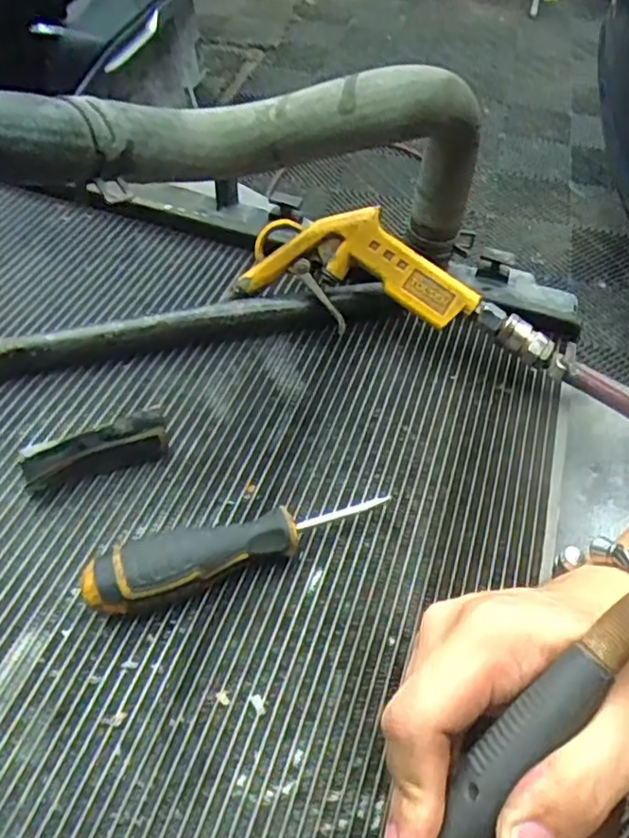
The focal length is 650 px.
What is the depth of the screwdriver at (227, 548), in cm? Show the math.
Opposite edges: (90, 606), (389, 495)
True size across the view ≈ 15.7 cm
Size in pixels = √((389 − 90)² + (606 − 495)²) = 319 px
Depth = focal length × true size / size in pixels = 650 × 15.7 / 319 = 32.0 cm
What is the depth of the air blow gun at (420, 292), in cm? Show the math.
Opposite edges: (236, 280), (566, 367)
True size across the view ≈ 22.1 cm
Size in pixels = √((566 − 236)² + (367 − 280)²) = 341 px
Depth = focal length × true size / size in pixels = 650 × 22.1 / 341 = 42.1 cm
